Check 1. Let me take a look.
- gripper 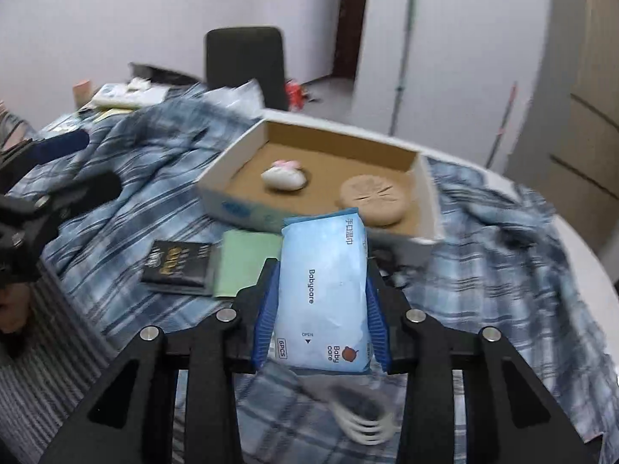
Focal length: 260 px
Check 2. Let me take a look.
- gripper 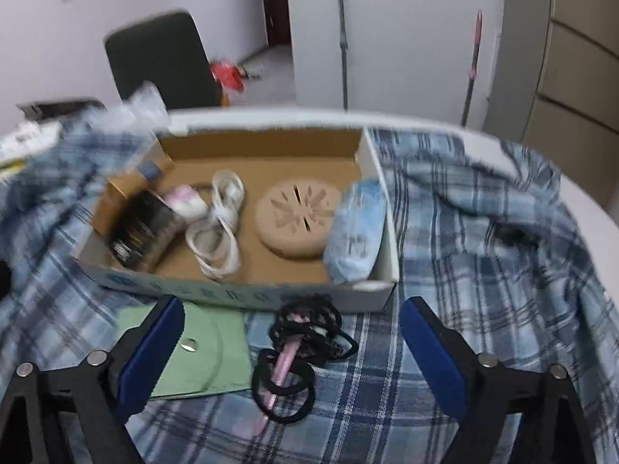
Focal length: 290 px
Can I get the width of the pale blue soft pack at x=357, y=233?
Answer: 0.036 m.
